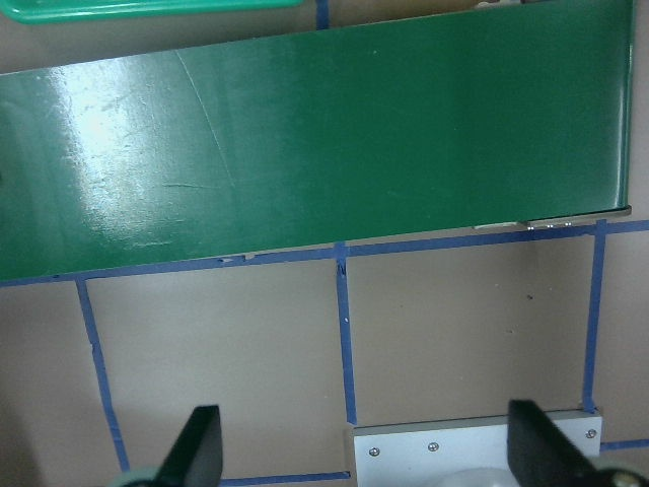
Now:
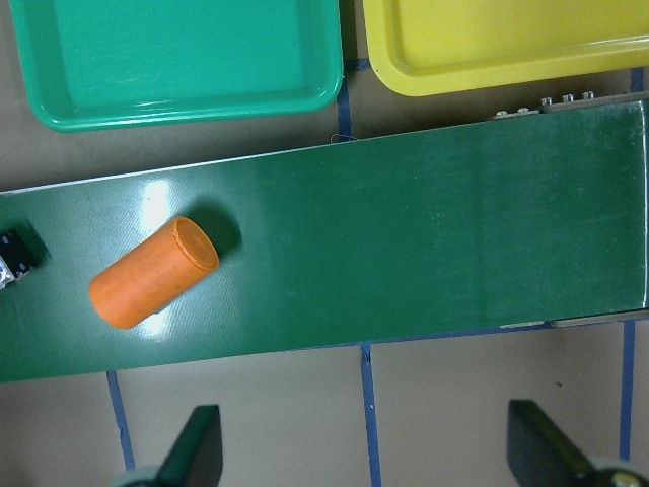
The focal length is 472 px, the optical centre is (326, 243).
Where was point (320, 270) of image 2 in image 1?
[297, 166]
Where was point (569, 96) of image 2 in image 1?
out of view
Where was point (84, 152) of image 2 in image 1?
[48, 48]
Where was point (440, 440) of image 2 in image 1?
[414, 353]
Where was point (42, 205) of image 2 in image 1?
[2, 93]
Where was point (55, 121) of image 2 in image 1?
[15, 10]
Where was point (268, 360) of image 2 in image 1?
[243, 273]
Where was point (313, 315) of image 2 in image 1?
[289, 213]
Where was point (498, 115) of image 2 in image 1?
[481, 4]
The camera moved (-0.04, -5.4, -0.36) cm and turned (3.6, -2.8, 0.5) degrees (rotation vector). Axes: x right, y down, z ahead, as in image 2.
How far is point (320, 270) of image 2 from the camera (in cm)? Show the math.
In image 1: (297, 166)
Lens distortion: small
With the camera's turn undone = (297, 166) rotated by (-3.6, 2.8, -0.5) degrees = (320, 196)
Parallax in y = 196 - 270 = -74 px
Pixels from centre = 196 - 243 = -47 px
Depth = (focal length · move down - pixels from centre · move ahead) / parallax = (472 · (-5.4) - (-47) · (-0.36)) / (-74) = (-2548.8 - 16.92) / (-74) = -2565.72 / (-74) = 34.7 cm
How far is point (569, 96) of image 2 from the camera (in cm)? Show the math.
In image 1: out of view, so can't triangulate
Estimated depth ≈ 32.3 cm
